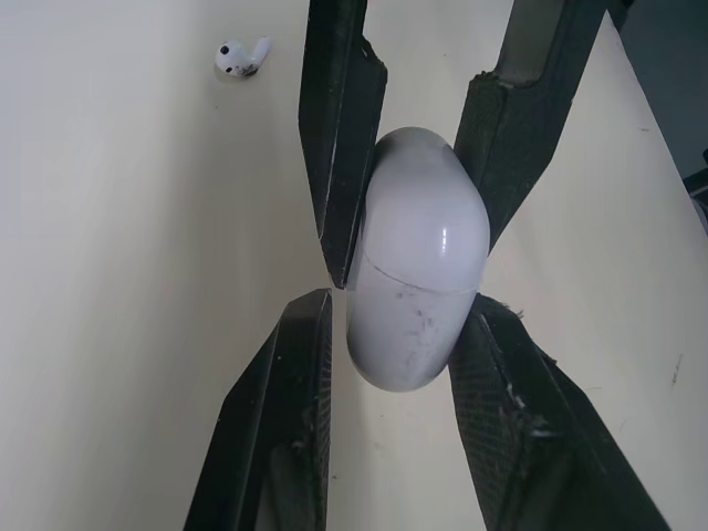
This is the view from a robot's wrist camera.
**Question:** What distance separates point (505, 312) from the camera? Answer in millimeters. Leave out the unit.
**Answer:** 75

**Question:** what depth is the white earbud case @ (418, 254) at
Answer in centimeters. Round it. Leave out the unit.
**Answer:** 6

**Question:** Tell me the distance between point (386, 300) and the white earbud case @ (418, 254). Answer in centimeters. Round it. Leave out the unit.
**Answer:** 1

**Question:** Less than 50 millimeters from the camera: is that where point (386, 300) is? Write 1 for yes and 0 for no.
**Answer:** 0

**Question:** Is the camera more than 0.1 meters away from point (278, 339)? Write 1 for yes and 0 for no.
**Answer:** 0

